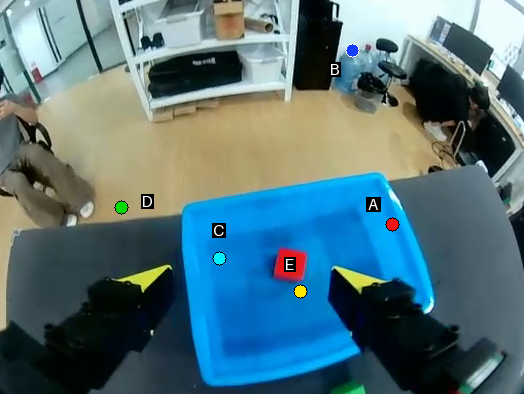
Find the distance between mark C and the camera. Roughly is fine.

roughly 24 cm

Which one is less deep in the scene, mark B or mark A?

mark A

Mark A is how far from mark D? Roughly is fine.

roughly 132 cm

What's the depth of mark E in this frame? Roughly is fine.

roughly 22 cm

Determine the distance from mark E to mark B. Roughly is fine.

roughly 200 cm

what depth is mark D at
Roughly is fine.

roughly 110 cm

